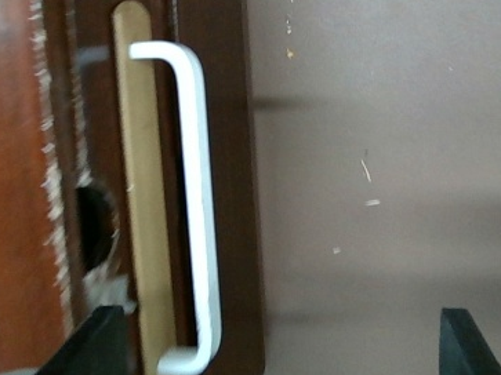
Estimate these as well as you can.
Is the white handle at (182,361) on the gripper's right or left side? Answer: Left.
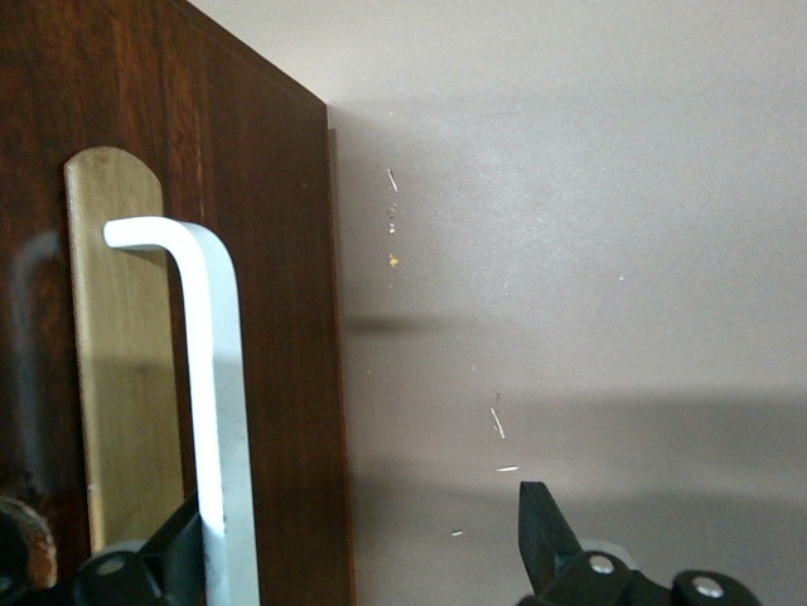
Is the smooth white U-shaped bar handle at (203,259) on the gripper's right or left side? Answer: Left.
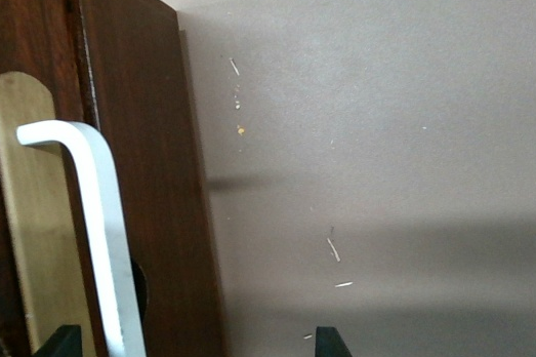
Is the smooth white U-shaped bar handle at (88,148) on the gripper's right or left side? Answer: Left.
